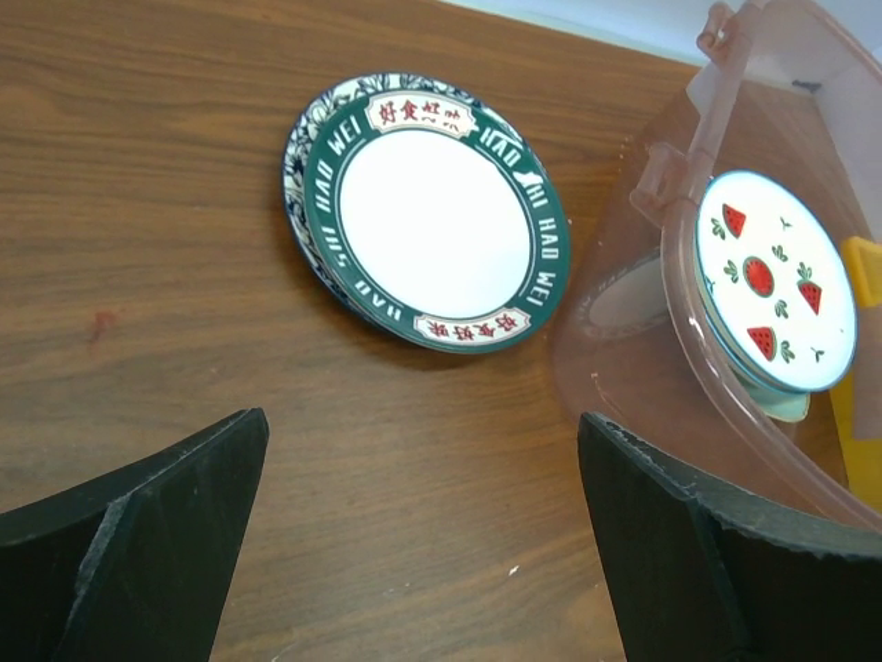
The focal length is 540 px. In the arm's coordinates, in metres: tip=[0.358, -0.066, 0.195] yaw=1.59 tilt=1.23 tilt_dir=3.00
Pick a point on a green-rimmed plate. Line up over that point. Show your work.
Green-rimmed plate: at (433, 215)
Spot straight below the gripper: (300, 481)
Error right in the image ≈ 0.076 m
Error up in the image ≈ 0.190 m
Image right, in the arm's axes = (cos(yaw), sin(yaw)) = (cos(1.59), sin(1.59)) = (-0.019, 1.000)
Image up, in the arm's axes = (-sin(yaw), cos(yaw)) = (-1.000, -0.019)
Move = error right × image right + error up × image up = 0.076 × (-0.019, 1.000) + 0.190 × (-1.000, -0.019) = (-0.191, 0.072) m
Target = tip + move = (0.358, -0.066) + (-0.191, 0.072) = (0.167, 0.006) m
Distance to move = √((-0.191)² + 0.072²) = 0.204 m
Lined up before the move (within 0.02 m)? 0.204 ≥ 0.02, so no
